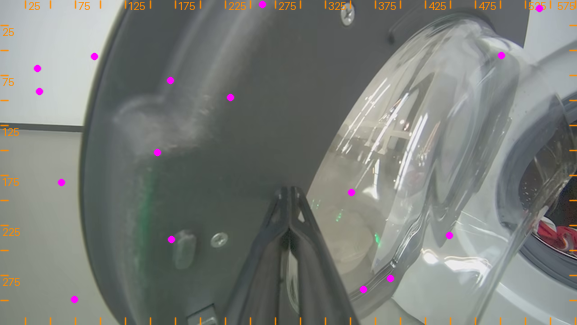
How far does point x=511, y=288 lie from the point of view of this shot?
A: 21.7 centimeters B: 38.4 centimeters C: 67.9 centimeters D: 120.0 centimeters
B
